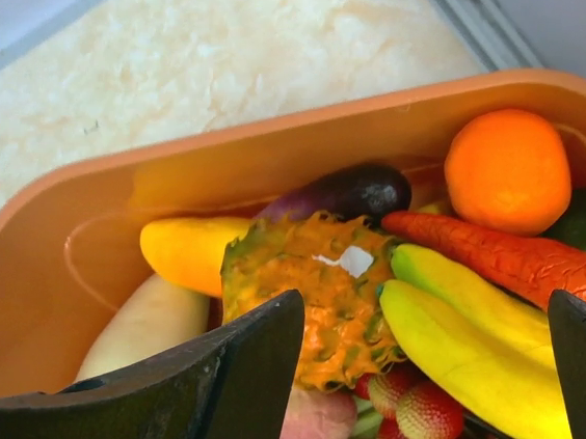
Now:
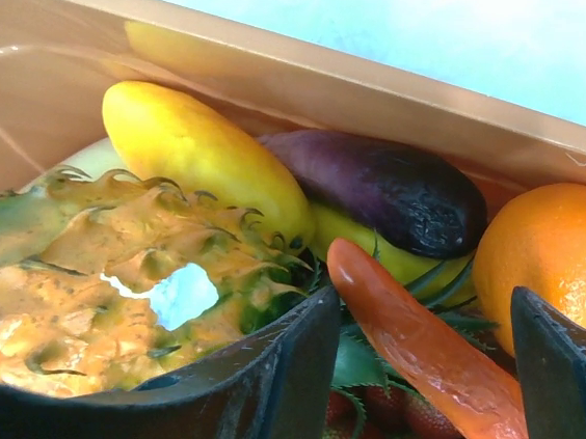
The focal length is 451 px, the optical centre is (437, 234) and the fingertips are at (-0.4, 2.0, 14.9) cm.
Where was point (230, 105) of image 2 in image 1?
[219, 212]
